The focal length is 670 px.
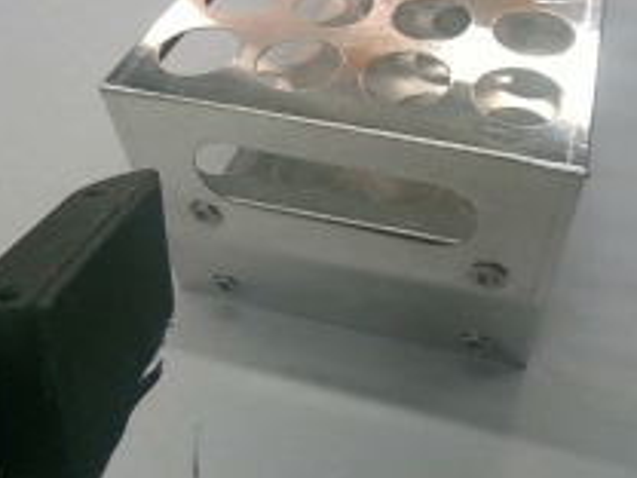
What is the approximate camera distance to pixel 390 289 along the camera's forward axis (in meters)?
0.167

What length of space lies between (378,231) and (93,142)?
134mm

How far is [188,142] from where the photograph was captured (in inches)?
5.93

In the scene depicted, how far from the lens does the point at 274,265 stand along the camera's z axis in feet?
0.572

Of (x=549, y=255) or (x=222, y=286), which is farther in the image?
(x=222, y=286)

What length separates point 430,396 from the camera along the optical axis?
0.171m

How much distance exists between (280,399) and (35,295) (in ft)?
0.366

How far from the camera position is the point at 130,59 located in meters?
0.153

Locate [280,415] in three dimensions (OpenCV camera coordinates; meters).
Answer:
(-0.009, 0.044, 0.171)

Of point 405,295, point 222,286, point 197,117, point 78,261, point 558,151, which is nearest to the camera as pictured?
point 78,261

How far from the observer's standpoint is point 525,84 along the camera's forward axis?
136 mm

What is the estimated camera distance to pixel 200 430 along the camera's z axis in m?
0.170

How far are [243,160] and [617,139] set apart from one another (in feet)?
0.455

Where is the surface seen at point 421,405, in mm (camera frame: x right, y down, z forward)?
(26, 42, 169)

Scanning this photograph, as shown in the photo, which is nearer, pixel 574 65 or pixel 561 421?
pixel 574 65

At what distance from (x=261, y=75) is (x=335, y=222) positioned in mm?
37

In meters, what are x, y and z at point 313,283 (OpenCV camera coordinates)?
(-0.001, 0.011, 0.175)

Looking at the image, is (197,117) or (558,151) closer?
(558,151)

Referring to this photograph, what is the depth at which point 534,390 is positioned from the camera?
0.557 feet

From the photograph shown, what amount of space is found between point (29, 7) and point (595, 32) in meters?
0.259

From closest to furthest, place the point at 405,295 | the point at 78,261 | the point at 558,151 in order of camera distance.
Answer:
1. the point at 78,261
2. the point at 558,151
3. the point at 405,295

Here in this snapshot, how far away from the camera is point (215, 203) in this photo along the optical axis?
164mm

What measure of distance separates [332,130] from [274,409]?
0.253 feet
